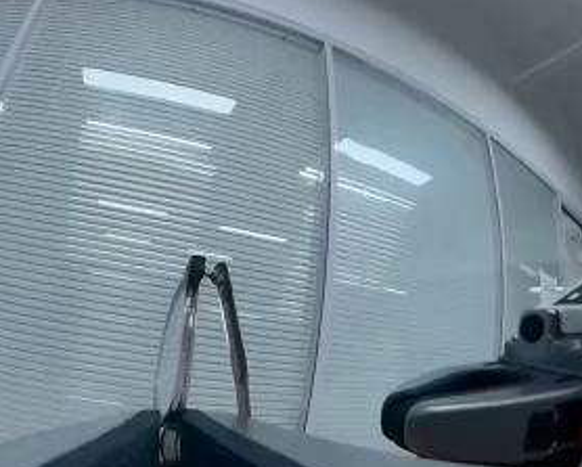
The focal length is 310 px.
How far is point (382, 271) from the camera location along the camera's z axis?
3.782 feet

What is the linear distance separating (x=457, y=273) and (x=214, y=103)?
117.6 cm

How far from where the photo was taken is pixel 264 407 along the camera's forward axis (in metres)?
0.846

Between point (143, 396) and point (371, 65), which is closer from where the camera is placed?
point (143, 396)

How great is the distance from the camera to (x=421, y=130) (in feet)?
4.829

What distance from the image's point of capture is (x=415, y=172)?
136.9 centimetres

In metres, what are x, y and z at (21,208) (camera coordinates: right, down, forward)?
(-0.678, -0.081, 0.615)

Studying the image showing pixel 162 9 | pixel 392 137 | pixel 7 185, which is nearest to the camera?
pixel 7 185

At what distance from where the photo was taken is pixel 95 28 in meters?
0.831

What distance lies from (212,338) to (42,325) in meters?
0.454

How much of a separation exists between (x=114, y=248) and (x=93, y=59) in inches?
24.87

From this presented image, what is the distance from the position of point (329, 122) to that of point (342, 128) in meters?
0.057

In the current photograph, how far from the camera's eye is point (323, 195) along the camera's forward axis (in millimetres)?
1092

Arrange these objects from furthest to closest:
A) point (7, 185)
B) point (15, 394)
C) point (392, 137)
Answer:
1. point (392, 137)
2. point (7, 185)
3. point (15, 394)

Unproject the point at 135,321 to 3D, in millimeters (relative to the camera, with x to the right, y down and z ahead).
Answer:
(-385, 228, 715)

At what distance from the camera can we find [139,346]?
0.707 meters

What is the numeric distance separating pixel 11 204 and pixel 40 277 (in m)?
0.222

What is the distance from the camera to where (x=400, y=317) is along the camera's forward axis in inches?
45.75

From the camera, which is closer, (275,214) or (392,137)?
(275,214)

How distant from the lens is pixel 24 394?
1.729 feet

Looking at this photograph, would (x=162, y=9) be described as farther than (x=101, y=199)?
Yes

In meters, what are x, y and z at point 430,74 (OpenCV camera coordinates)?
(0.751, -0.798, 1.624)

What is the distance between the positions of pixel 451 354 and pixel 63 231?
147.2 centimetres
